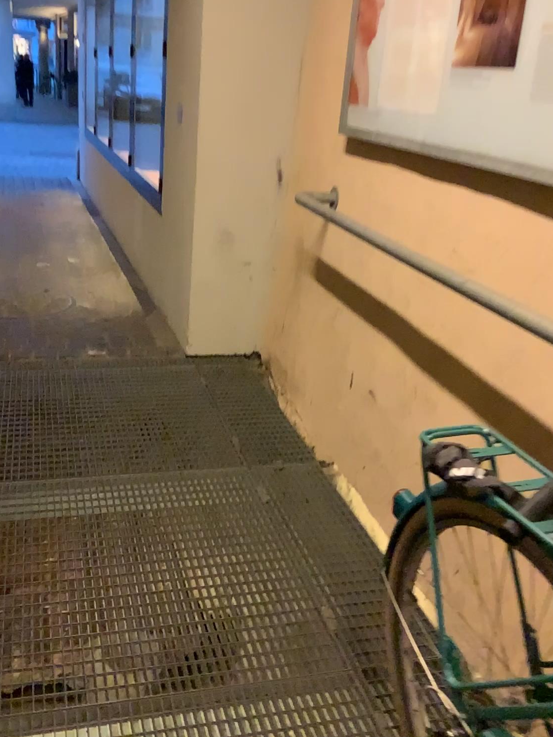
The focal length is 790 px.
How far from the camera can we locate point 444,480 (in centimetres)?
126

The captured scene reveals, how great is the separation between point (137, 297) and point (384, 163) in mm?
2219

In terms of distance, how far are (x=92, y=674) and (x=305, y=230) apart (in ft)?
6.73

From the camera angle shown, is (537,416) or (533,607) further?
(537,416)

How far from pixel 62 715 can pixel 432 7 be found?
2.02 metres

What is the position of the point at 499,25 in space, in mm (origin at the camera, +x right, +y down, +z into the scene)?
(530, -814, 1853)

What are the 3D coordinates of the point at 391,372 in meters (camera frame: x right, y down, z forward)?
(0.36, 0.01, 2.49)

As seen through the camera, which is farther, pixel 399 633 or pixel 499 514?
pixel 399 633

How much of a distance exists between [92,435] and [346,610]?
48.5 inches

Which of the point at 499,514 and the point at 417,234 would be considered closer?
the point at 499,514

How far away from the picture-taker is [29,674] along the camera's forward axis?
175cm

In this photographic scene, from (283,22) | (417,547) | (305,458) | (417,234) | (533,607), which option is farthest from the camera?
(283,22)

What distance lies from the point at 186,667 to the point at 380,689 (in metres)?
0.44

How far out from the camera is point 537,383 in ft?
5.90

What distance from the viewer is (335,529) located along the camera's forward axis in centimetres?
242

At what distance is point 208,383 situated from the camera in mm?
3461

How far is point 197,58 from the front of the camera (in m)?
3.27

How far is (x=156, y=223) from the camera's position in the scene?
4.20 meters

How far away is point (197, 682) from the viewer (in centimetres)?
180

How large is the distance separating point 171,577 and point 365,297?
114 cm

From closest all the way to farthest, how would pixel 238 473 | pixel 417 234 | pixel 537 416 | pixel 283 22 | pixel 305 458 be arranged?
1. pixel 537 416
2. pixel 417 234
3. pixel 238 473
4. pixel 305 458
5. pixel 283 22

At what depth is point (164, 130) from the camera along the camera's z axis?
4077mm

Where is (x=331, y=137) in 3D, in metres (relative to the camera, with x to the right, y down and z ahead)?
(0.21, -0.89, 3.03)
